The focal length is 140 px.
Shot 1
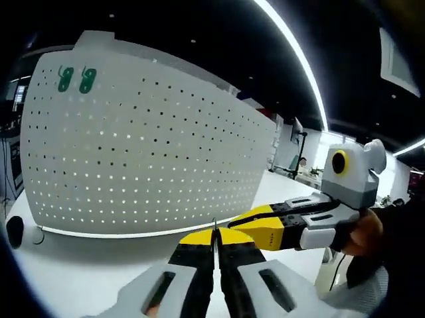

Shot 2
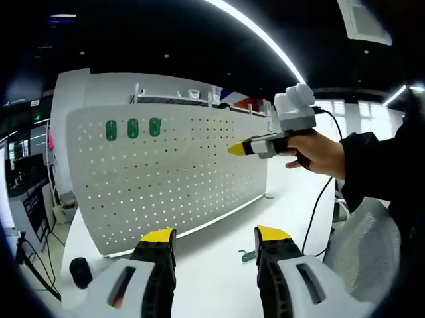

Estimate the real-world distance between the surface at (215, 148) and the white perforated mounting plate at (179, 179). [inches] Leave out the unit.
5.6

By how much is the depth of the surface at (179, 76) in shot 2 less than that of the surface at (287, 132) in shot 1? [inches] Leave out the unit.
82.1

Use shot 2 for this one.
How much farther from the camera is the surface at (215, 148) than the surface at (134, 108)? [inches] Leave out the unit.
6.3

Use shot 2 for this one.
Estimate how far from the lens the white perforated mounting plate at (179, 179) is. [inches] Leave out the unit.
14.1

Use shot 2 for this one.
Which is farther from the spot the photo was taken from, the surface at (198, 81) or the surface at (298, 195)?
surface at (198, 81)

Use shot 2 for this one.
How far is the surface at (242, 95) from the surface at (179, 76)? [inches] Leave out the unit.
95.4

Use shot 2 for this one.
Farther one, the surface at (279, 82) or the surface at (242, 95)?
surface at (242, 95)

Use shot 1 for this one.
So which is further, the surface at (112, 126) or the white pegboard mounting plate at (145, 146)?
white pegboard mounting plate at (145, 146)

